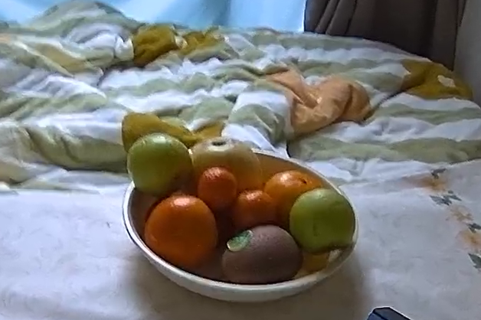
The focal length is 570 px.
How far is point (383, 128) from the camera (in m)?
1.040
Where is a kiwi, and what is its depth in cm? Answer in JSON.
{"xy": [265, 253], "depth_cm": 41.7}
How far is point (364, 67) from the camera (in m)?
1.252
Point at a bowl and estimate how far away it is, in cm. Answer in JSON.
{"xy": [138, 205], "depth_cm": 48.4}
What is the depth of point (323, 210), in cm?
42.3
